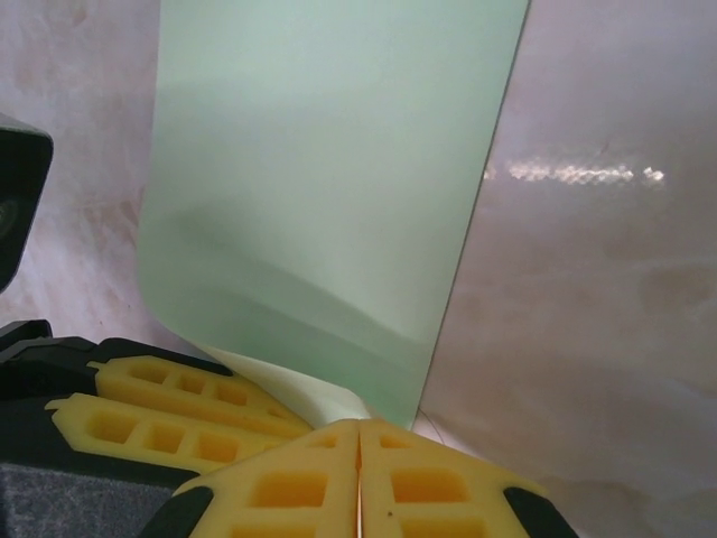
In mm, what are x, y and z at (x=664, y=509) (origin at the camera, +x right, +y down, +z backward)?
(51, 39, -73)

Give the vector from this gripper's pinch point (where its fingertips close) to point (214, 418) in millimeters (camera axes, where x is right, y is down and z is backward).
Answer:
(-40, 4, -26)

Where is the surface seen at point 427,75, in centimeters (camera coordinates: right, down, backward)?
(1.3, -3.7, -8.2)

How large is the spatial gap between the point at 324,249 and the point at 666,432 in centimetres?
7.6

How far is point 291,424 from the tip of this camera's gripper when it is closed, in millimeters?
38

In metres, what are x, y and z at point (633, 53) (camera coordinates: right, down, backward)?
(0.040, -0.032, -0.063)

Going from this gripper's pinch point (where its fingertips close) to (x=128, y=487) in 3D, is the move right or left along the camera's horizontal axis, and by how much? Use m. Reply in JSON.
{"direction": "left", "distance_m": 0.046}

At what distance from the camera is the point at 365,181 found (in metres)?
0.10

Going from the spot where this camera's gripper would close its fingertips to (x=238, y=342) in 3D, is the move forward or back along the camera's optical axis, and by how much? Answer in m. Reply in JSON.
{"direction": "forward", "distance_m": 0.045}

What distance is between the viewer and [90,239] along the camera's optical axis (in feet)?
0.63

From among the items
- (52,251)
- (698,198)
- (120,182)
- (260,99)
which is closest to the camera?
(698,198)

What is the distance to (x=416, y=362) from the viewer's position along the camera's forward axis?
0.10 metres

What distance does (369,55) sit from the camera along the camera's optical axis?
0.09 m

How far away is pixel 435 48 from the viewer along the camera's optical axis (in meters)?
0.08

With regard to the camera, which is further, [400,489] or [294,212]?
[294,212]

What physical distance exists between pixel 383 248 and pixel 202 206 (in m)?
0.07

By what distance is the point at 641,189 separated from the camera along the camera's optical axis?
66 millimetres

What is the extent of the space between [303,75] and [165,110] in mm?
59

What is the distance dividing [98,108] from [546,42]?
0.16 meters

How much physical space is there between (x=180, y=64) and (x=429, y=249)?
0.09 m

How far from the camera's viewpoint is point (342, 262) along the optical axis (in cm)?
10.5

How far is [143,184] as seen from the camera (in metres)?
0.15

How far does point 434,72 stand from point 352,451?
0.228 feet

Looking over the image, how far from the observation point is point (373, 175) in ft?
0.31

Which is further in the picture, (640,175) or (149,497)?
(149,497)

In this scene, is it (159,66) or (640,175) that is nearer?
(640,175)

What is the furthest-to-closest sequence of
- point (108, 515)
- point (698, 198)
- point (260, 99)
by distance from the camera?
point (260, 99)
point (108, 515)
point (698, 198)
